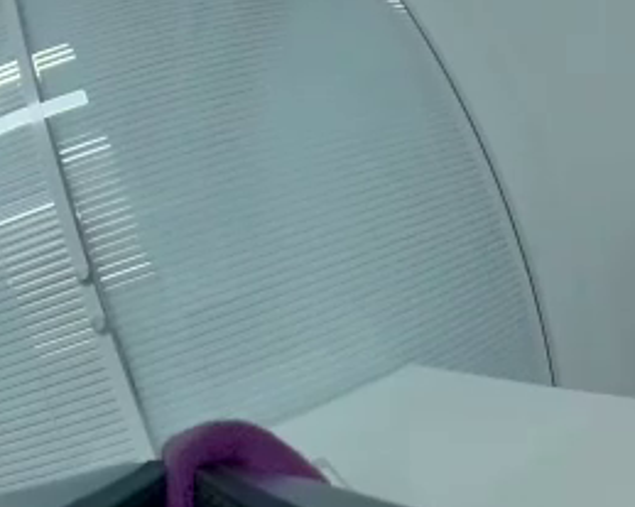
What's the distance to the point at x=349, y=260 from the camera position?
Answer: 34.0 inches.
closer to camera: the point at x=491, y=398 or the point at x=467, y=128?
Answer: The point at x=491, y=398.
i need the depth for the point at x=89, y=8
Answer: 28.2 inches.
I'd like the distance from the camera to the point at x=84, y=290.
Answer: 24.3 inches.
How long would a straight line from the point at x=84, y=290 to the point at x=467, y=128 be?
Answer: 41.9 inches.
